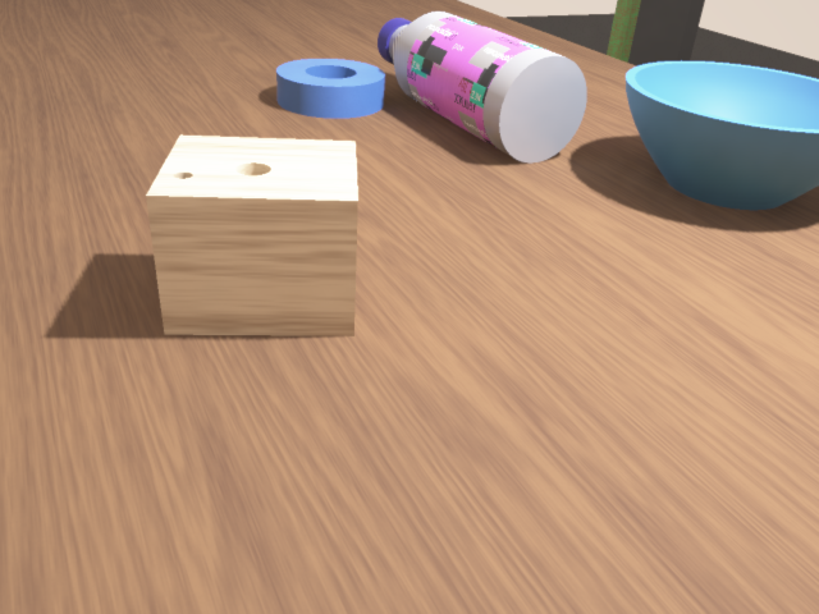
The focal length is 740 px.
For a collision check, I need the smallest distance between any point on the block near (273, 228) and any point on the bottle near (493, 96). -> 13 cm
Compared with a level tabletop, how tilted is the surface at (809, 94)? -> 72°
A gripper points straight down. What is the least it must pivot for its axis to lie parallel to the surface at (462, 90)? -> 6°
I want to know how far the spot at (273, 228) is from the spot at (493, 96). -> 19 cm
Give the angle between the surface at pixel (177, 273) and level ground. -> 90°
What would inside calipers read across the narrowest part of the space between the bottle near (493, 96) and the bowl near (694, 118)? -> 2 cm
